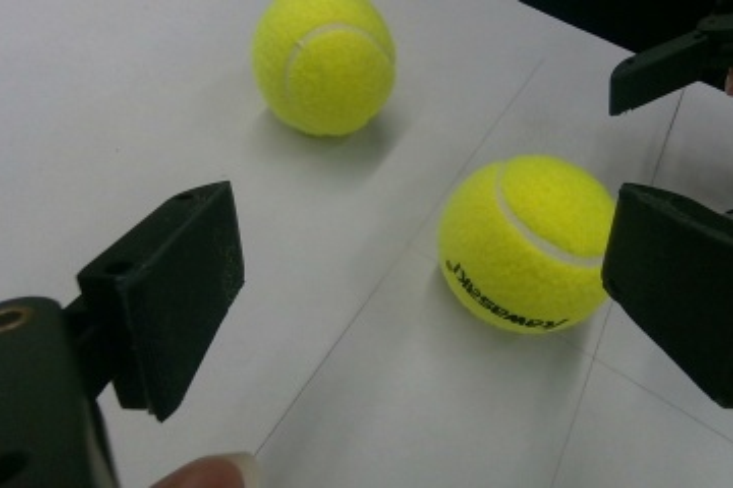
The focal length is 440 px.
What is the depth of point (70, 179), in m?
0.188
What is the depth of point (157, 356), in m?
0.070
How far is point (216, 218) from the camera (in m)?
0.089
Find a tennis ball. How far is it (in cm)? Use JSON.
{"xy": [528, 212], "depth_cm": 14.1}
